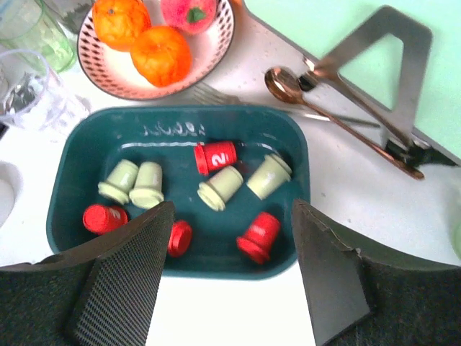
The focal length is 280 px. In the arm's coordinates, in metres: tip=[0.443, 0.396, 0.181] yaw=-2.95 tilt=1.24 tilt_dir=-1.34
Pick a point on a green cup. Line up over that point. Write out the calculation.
Green cup: pixel (217, 191)
Where the gripper would land: (243, 241)
Error right in the picture ≈ -0.026 m
Error up in the picture ≈ 0.052 m
Picture right, in the arm's axes = (cos(yaw), sin(yaw)) = (cos(-2.95), sin(-2.95)) = (-0.982, -0.190)
Picture up, in the arm's axes = (-sin(yaw), cos(yaw)) = (0.190, -0.982)
Move = error right × picture right + error up × picture up = -0.026 × (-0.982, -0.190) + 0.052 × (0.190, -0.982) = (0.035, -0.046) m
New position = tip + move = (0.443, 0.396) + (0.035, -0.046) = (0.478, 0.350) m
Distance to move = √(0.035² + (-0.046)²) = 0.058 m
Lined up before the move (within 0.02 m)? 0.058 ≥ 0.02, so no
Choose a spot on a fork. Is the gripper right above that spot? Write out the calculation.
Fork: pixel (205, 94)
Where the gripper would land: (243, 241)
Error right in the picture ≈ -0.046 m
Error up in the picture ≈ 0.187 m
Picture right, in the arm's axes = (cos(yaw), sin(yaw)) = (cos(-2.95), sin(-2.95)) = (-0.982, -0.190)
Picture up, in the arm's axes = (-sin(yaw), cos(yaw)) = (0.190, -0.982)
Move = error right × picture right + error up × picture up = -0.046 × (-0.982, -0.190) + 0.187 × (0.190, -0.982) = (0.081, -0.175) m
New position = tip + move = (0.443, 0.396) + (0.081, -0.175) = (0.524, 0.221) m
Distance to move = √(0.081² + (-0.175)²) = 0.193 m
Lined up (within 0.02 m)? 0.193 ≥ 0.02, so no
